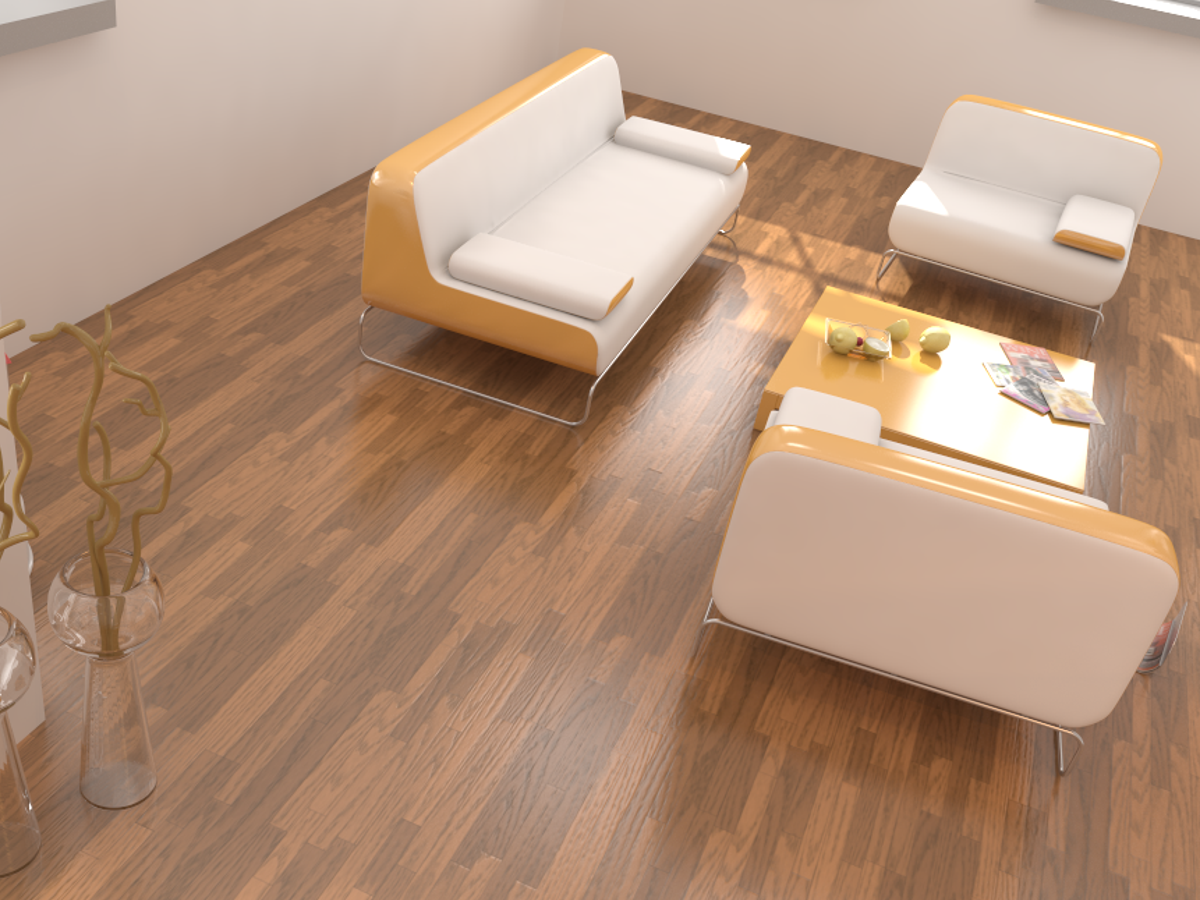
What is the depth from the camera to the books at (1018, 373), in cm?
429.6
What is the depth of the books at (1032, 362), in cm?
442.4
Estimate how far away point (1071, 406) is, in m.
4.155
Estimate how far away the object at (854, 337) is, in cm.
429.1
